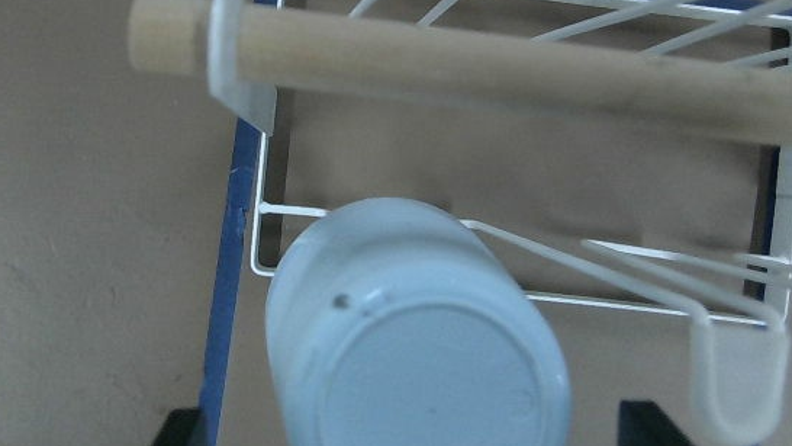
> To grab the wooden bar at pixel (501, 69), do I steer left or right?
Right.
